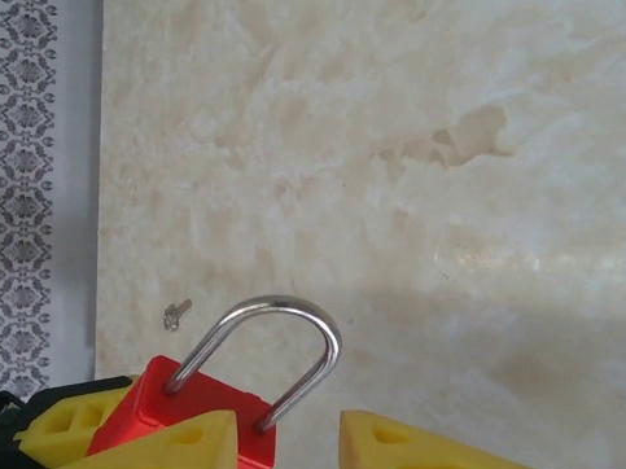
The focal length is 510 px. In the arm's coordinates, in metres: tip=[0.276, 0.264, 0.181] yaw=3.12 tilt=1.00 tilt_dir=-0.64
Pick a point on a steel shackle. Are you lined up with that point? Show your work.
Steel shackle: at (288, 306)
Spot straight below the gripper: (623, 347)
Error right in the image ≈ -0.012 m
Error up in the image ≈ 0.023 m
Image right, in the arm's axes = (cos(yaw), sin(yaw)) = (cos(3.12), sin(3.12)) = (-1.000, 0.022)
Image up, in the arm's axes = (-sin(yaw), cos(yaw)) = (-0.022, -1.000)
Move = error right × image right + error up × image up = -0.012 × (-1.000, 0.022) + 0.023 × (-0.022, -1.000) = (0.011, -0.023) m
New position = tip + move = (0.276, 0.264) + (0.011, -0.023) = (0.287, 0.241) m
Length of the move = √(0.011² + (-0.023)²) = 0.025 m
Lined up (within 0.02 m)? 0.025 ≥ 0.02, so no
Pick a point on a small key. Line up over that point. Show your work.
Small key: at (173, 312)
Spot straight below the gripper: (623, 347)
Error right in the image ≈ -0.376 m
Error up in the image ≈ -0.008 m (measured parallel to the ground, though from here the point appears above the landing spot)
Image right, in the arm's axes = (cos(yaw), sin(yaw)) = (cos(3.12), sin(3.12)) = (-1.000, 0.022)
Image up, in the arm's axes = (-sin(yaw), cos(yaw)) = (-0.022, -1.000)
Move = error right × image right + error up × image up = -0.376 × (-1.000, 0.022) + (-0.008) × (-0.022, -1.000) = (0.376, 0.000) m
New position = tip + move = (0.276, 0.264) + (0.376, 0.000) = (0.652, 0.264) m
Length of the move = √(0.376² + 0.000²) = 0.376 m
Lined up to begin with (within 0.02 m)? 0.376 ≥ 0.02, so no
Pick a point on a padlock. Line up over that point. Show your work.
Padlock: at (173, 393)
Spot straight below the gripper: (623, 347)
Error right in the image ≈ -0.042 m
Error up in the image ≈ 0.000 m
Image right, in the arm's axes = (cos(yaw), sin(yaw)) = (cos(3.12), sin(3.12)) = (-1.000, 0.022)
Image up, in the arm's axes = (-sin(yaw), cos(yaw)) = (-0.022, -1.000)
Move = error right × image right + error up × image up = -0.042 × (-1.000, 0.022) + 0.000 × (-0.022, -1.000) = (0.042, -0.001) m
New position = tip + move = (0.276, 0.264) + (0.042, -0.001) = (0.318, 0.263) m
Length of the move = √(0.042² + (-0.001)²) = 0.042 m
Lined up to begin with (within 0.02 m)? 0.042 ≥ 0.02, so no
